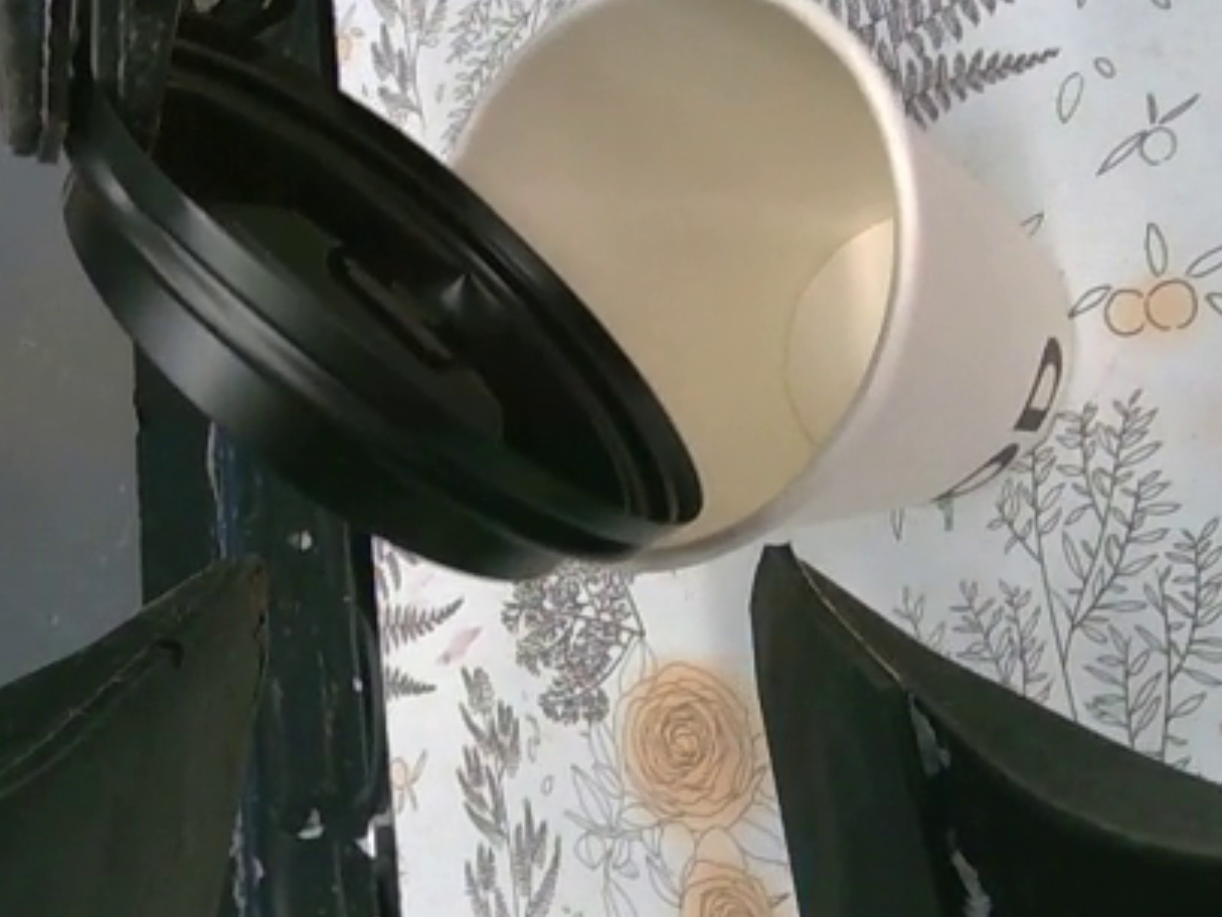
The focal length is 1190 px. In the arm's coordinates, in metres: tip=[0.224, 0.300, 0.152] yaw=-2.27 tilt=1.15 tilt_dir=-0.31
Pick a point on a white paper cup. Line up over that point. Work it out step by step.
White paper cup: at (822, 272)
Going straight down, the gripper lands at: (930, 588)
Error right in the image ≈ -0.019 m
Error up in the image ≈ 0.070 m
Image right, in the arm's axes = (cos(yaw), sin(yaw)) = (cos(-2.27), sin(-2.27)) = (-0.644, -0.765)
Image up, in the arm's axes = (-sin(yaw), cos(yaw)) = (0.765, -0.644)
Move = error right × image right + error up × image up = -0.019 × (-0.644, -0.765) + 0.070 × (0.765, -0.644) = (0.066, -0.031) m
Goal = tip + move = (0.224, 0.300) + (0.066, -0.031) = (0.290, 0.269) m
Length of the move = √(0.066² + (-0.031)²) = 0.073 m
Lined up before the move (within 0.02 m)? 0.073 ≥ 0.02, so no
